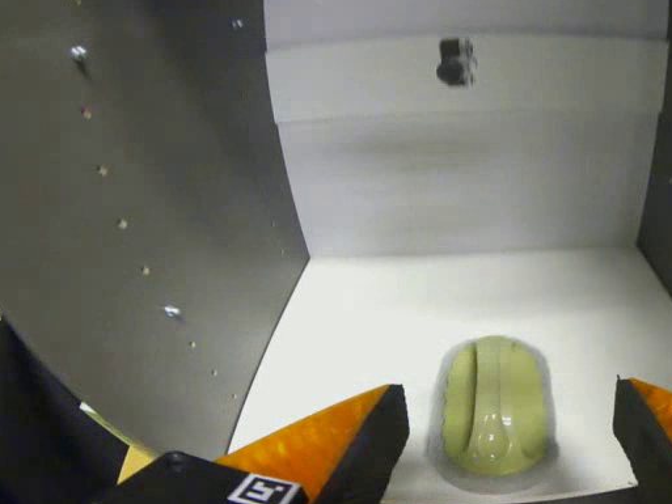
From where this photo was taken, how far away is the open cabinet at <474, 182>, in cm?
Around 35.3 cm
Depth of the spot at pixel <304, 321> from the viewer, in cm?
Around 36.8 cm
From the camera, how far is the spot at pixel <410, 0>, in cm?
Around 27.5 cm
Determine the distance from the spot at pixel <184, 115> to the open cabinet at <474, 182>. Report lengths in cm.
Around 24.6 cm
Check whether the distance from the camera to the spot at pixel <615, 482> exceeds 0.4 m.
No
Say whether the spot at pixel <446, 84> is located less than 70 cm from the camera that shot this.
Yes
